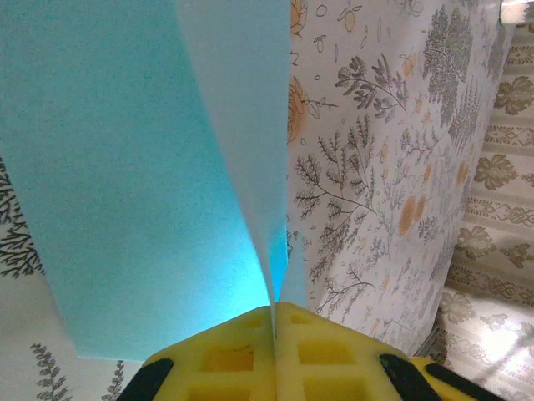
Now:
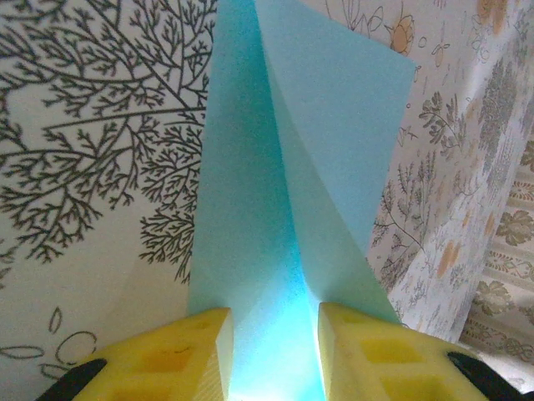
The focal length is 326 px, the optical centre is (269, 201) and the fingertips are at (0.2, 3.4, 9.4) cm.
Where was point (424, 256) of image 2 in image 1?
[376, 217]
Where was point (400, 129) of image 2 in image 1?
[312, 102]
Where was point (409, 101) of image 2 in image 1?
[316, 73]
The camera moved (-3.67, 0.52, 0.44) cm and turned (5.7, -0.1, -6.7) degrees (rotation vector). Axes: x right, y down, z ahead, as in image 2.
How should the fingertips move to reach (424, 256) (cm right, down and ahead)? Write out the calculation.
In image 1: (376, 217)
Lens distortion: small
Without the rotation = (376, 217) rotated by (-5.7, 0.1, 6.7) degrees = (373, 262)
Parallax in x = 373 - 424 = -51 px
Pixels from centre = 373 - 269 = 104 px
Depth = (focal length * move right - pixels from centre * move ahead) / parallax = (326 * (-3.67) - 104 * 0.44) / (-51) = (-1196.42 - 45.76) / (-51) = -1242.18 / (-51) = 24.4 cm
Right of the camera = (x - centre x) * depth / focal length = (424 - 269) * 24.4 / 326 = 11.6 cm
Down from the camera = (y - centre y) * depth / focal length = (256 - 201) * 24.4 / 326 = 4.1 cm
Offset = (right, down, depth) - fingertips = (11.6, 4.1, 24.4) - (0.2, 3.4, 9.4) = (11.4, 0.7, 15.0) cm
Between the fingers? no
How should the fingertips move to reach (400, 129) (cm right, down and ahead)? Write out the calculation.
In image 1: (312, 102)
Lens distortion: small
Without the rotation = (312, 102) rotated by (-5.7, 0.1, 6.7) degrees = (321, 142)
Parallax in x = 321 - 400 = -79 px
Pixels from centre = 321 - 269 = 52 px
Depth = (focal length * move right - pixels from centre * move ahead) / parallax = (326 * (-3.67) - 52 * 0.44) / (-79) = (-1196.42 - 22.88) / (-79) = -1219.3 / (-79) = 15.4 cm
Right of the camera = (x - centre x) * depth / focal length = (400 - 269) * 15.4 / 326 = 6.2 cm
Down from the camera = (y - centre y) * depth / focal length = (129 - 201) * 15.4 / 326 = -3.4 cm
Offset = (right, down, depth) - fingertips = (6.2, -3.4, 15.4) - (0.2, 3.4, 9.4) = (6.0, -6.8, 6.0) cm
Between the fingers? no
